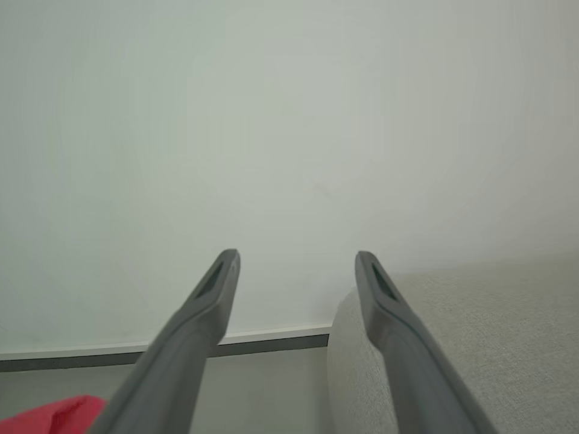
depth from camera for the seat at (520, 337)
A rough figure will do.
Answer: about 29 cm
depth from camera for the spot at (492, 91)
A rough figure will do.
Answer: about 61 cm
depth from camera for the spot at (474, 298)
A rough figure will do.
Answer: about 37 cm
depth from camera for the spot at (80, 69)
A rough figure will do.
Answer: about 60 cm
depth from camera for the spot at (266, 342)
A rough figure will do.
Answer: about 79 cm
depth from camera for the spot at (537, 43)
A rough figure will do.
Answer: about 58 cm
